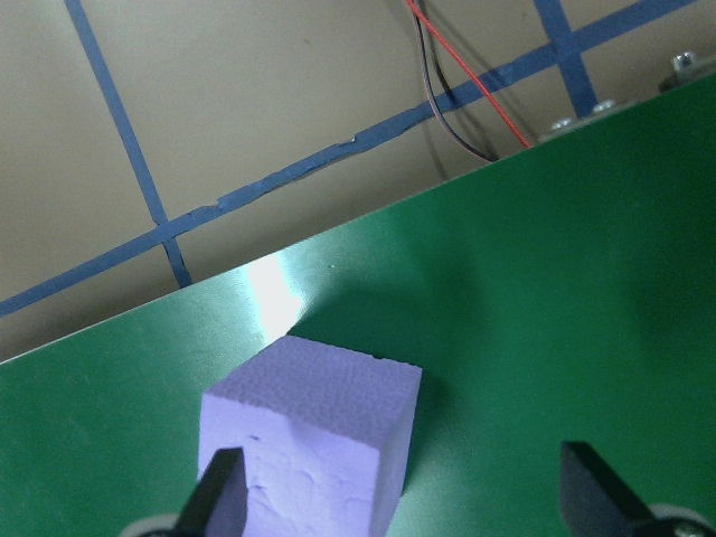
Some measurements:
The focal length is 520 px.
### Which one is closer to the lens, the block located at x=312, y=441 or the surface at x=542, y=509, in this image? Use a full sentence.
Of the block located at x=312, y=441 and the surface at x=542, y=509, nearest the camera position is the block located at x=312, y=441.

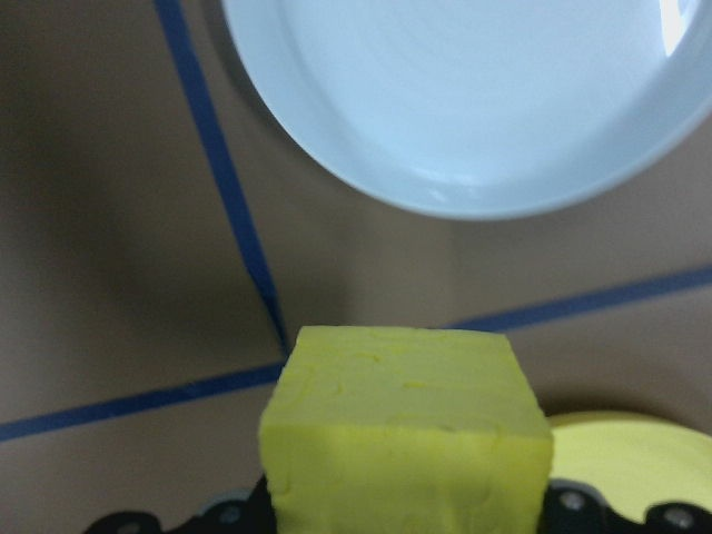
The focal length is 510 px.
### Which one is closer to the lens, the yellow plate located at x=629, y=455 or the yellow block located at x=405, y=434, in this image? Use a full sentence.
Of the yellow plate located at x=629, y=455 and the yellow block located at x=405, y=434, nearest the camera position is the yellow block.

